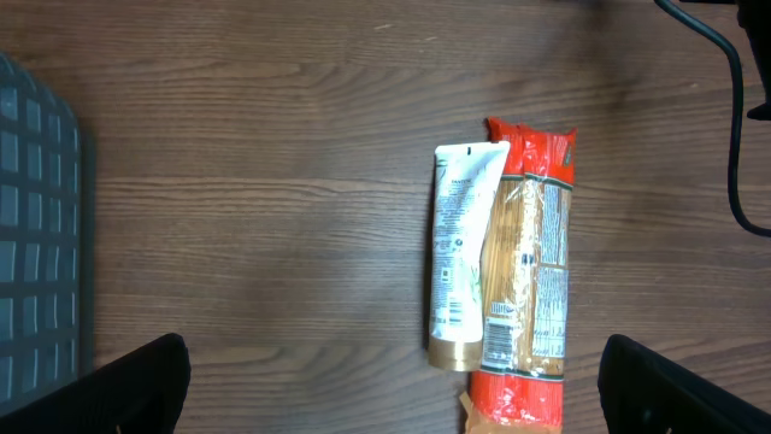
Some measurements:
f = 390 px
Question: How much left-right adjustment before the fingers are lined up with the tube at (470,163) in millimetres? No need to be exact.
Answer: 78 millimetres right

Question: The tube at (470,163): still ahead of the fingertips after they advance 700 millimetres in the direction they face? (yes/no)
Answer: no

